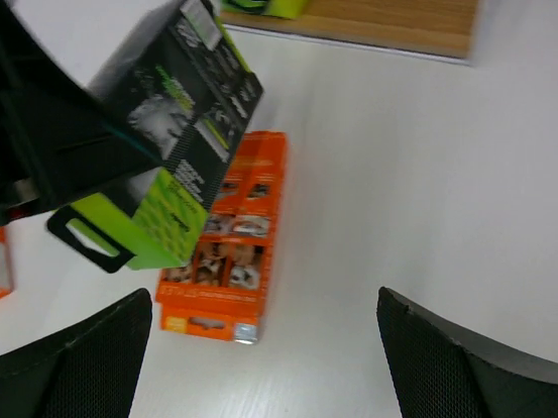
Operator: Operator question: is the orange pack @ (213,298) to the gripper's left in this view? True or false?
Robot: true
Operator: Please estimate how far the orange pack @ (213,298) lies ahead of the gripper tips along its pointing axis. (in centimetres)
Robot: approx. 10.4 centimetres
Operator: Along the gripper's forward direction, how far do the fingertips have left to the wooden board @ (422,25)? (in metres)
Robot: approx. 0.327 metres
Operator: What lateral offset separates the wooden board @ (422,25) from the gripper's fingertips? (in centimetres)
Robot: right: 15.6 centimetres
